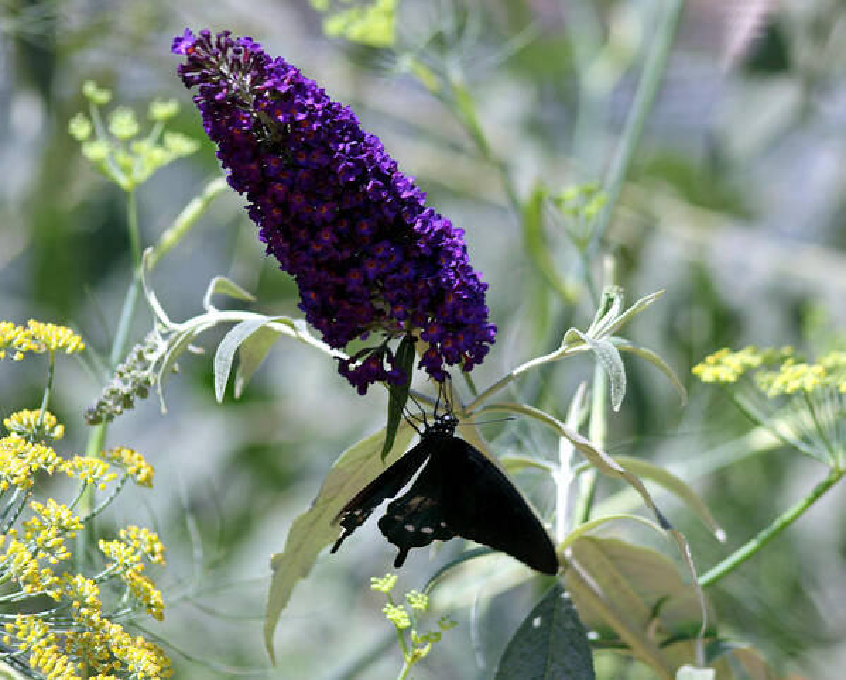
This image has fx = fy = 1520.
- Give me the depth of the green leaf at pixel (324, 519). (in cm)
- 40.8 cm
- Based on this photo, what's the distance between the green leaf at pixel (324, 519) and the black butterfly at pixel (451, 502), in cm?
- 5.2 cm
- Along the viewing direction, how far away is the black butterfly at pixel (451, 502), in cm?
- 36.9 cm
